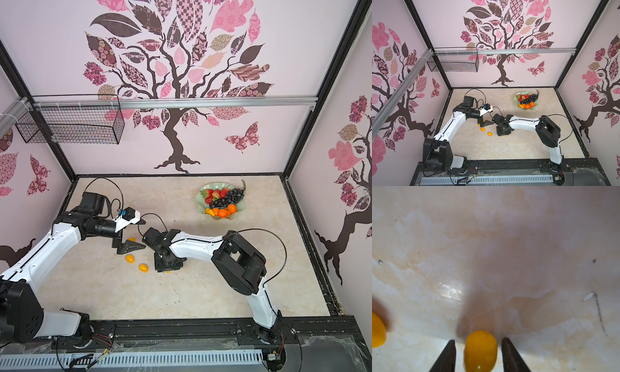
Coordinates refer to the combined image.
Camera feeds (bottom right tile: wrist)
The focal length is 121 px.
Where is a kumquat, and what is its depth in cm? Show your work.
Pixel: (480, 354)
Endpoints: (463, 354), (497, 354)
Size in pixels = 497 - 463 = 34 px
Physical size ≈ 2.3 cm
Distance = focal length · physical size / size in pixels = 121 · 2.3 / 34 = 8.2 cm
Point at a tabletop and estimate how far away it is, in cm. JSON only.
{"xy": [497, 248], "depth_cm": 7.5}
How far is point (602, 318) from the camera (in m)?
0.08
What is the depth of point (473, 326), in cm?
9.5
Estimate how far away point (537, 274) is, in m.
0.08
